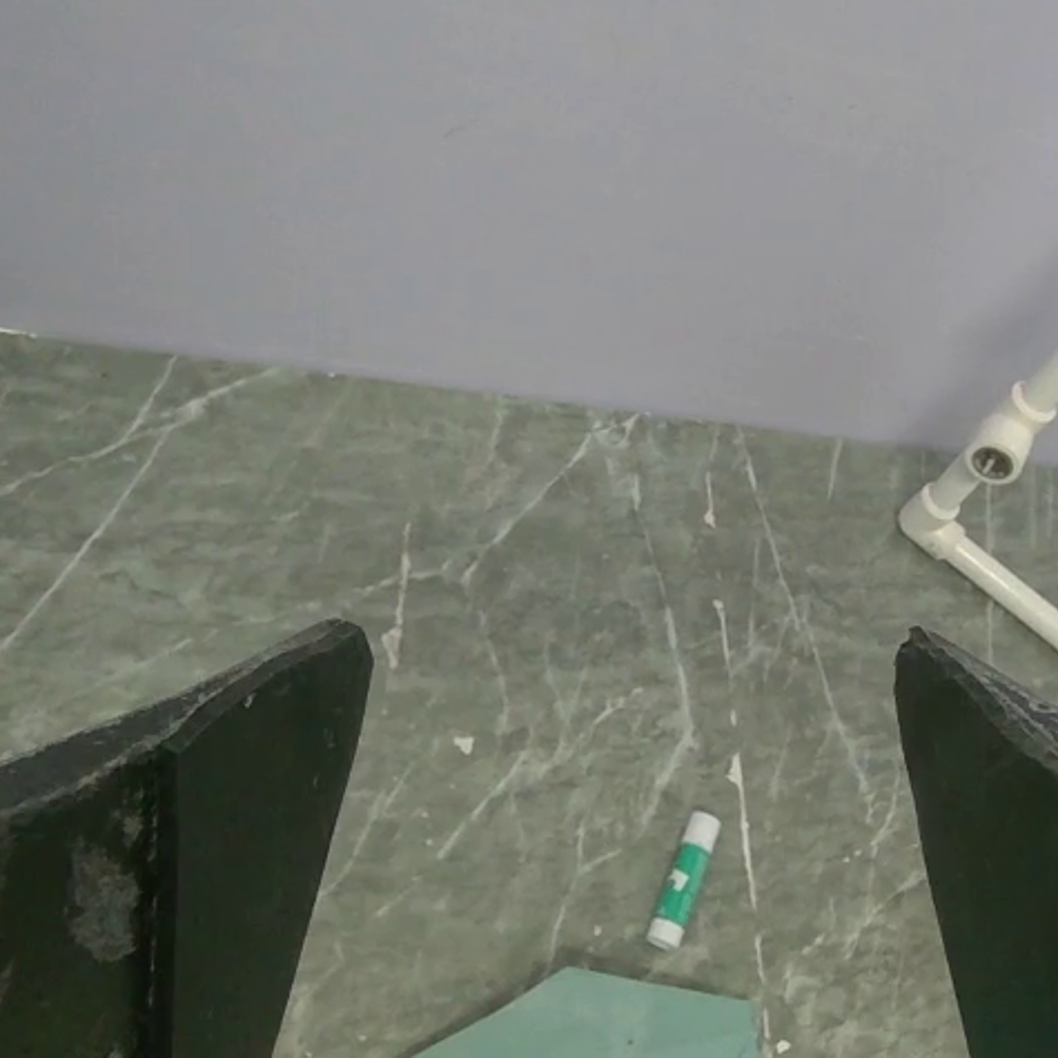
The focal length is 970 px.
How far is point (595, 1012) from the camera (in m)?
0.54
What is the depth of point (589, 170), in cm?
57.5
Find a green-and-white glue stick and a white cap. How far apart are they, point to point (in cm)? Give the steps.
Green-and-white glue stick: pixel (700, 834), depth ~ 59.5 cm
White cap: pixel (667, 934), depth ~ 56.0 cm
Offset in the image plane ~ 5.2 cm
Depth offset = 59.5 - 56.0 = 3.5 cm
Distance = sqrt(offset in the image plane**2 + depth offset**2) = sqrt(5.2**2 + 3.5**2) = 6.3 cm
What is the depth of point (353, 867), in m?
0.54
